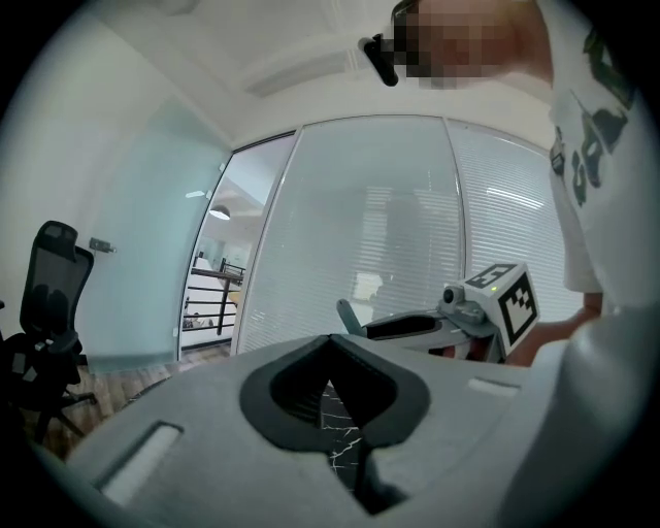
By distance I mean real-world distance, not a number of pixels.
[request] How far are the spot at (x=295, y=155) and the spot at (x=269, y=260) from each other?
[reply] 31.2 inches
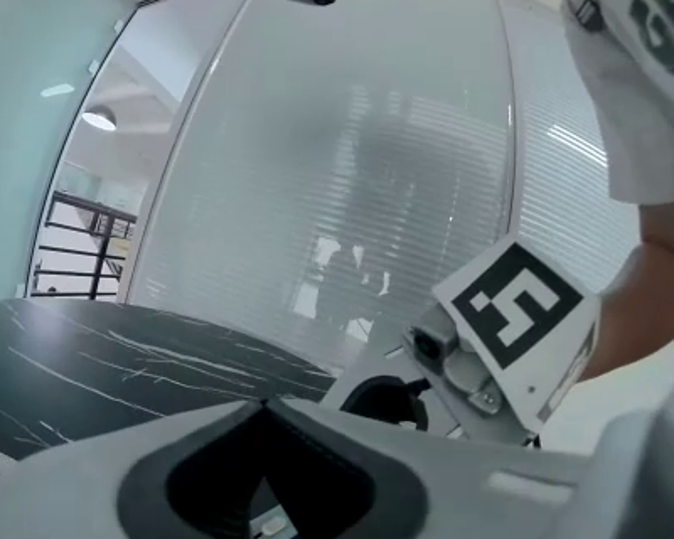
[request] How far are the spot at (x=123, y=202) and the spot at (x=137, y=105) from each other?
[reply] 47.2 inches
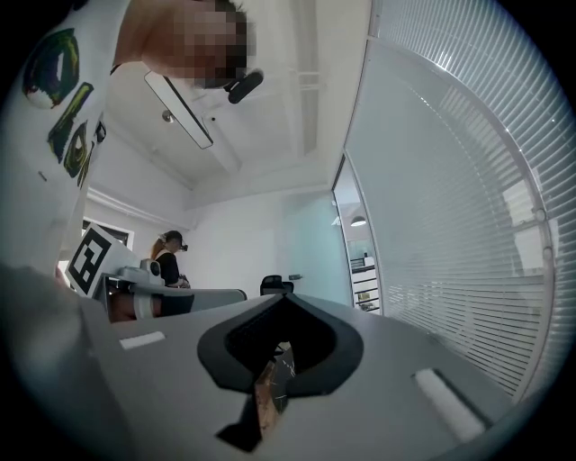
[request] How far are the spot at (x=390, y=167) and the spot at (x=199, y=212) from each other?
[reply] 119.8 inches
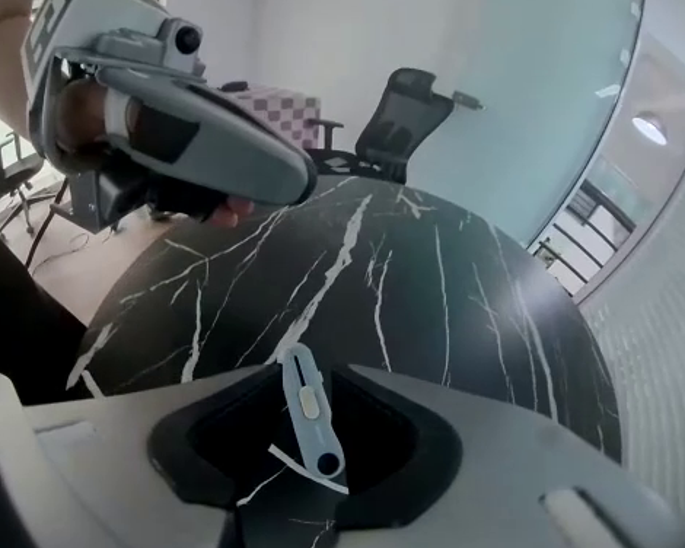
[request] How far are the spot at (x=168, y=158) and the spot at (x=118, y=360) from each other?
[reply] 7.7 inches
